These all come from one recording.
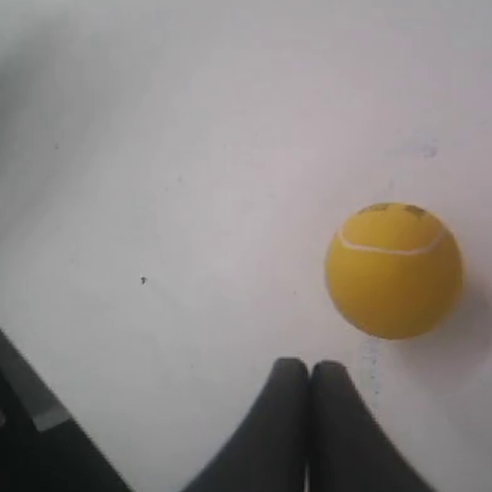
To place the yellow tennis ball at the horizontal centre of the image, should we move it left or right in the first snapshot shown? left
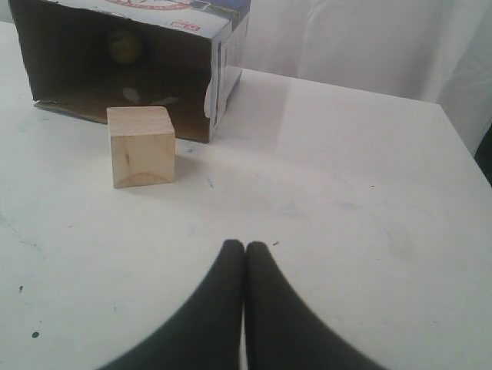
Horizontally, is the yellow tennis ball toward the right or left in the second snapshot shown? left
